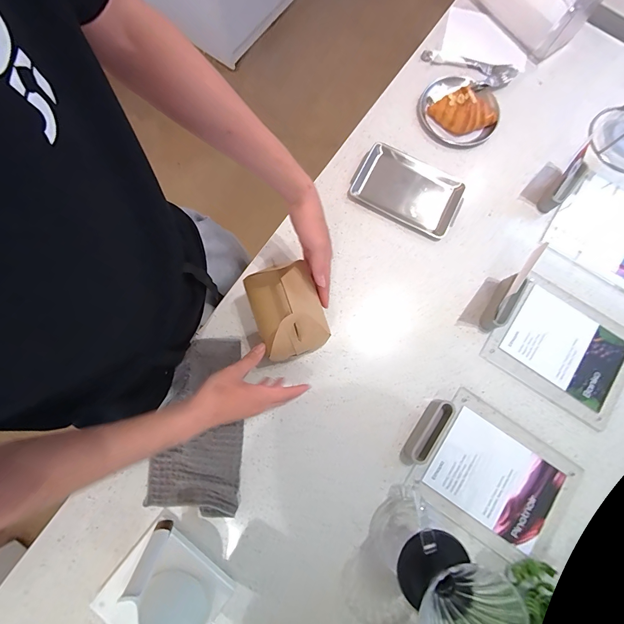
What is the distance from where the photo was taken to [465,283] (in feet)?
2.077

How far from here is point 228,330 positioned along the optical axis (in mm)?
601

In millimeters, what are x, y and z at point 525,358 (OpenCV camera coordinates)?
(384, 84, 605)

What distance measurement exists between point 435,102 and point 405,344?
49.0 cm

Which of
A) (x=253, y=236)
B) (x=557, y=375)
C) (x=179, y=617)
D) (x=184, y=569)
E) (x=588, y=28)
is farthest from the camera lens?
(x=253, y=236)

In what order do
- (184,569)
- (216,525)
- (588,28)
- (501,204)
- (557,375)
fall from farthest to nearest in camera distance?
1. (588,28)
2. (501,204)
3. (557,375)
4. (216,525)
5. (184,569)

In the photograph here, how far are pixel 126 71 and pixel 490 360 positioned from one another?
666 millimetres

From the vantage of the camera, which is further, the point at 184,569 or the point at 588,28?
the point at 588,28

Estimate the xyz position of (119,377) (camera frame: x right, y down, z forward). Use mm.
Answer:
(-234, 79, 409)

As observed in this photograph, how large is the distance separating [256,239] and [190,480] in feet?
2.629

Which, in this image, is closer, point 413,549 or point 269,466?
point 413,549

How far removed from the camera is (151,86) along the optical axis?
35.9 centimetres

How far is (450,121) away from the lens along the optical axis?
668 mm

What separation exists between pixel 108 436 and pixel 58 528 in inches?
11.66

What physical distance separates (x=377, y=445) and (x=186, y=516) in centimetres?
32.9

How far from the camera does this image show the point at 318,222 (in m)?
0.457

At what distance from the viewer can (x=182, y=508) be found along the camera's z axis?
0.541 m

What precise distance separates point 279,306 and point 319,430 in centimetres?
23.6

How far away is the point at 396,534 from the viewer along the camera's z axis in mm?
546

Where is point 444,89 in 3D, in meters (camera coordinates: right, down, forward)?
(0.265, -0.444, 0.672)

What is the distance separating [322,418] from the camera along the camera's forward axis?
1.903ft

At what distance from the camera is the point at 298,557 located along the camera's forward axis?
21.07 inches
